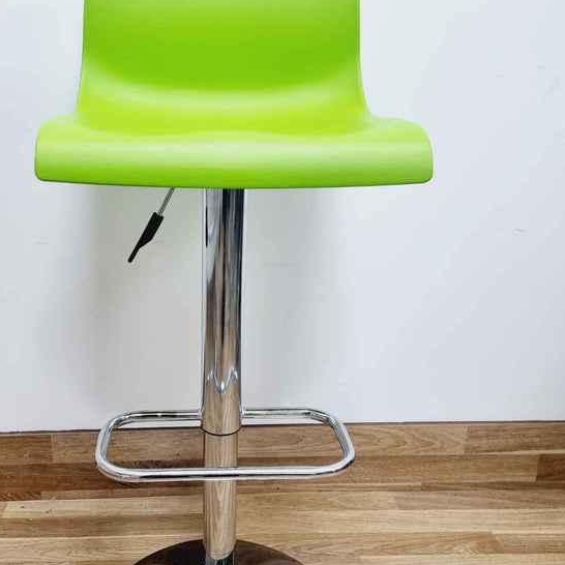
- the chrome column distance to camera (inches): 41.9
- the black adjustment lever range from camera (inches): 44.0
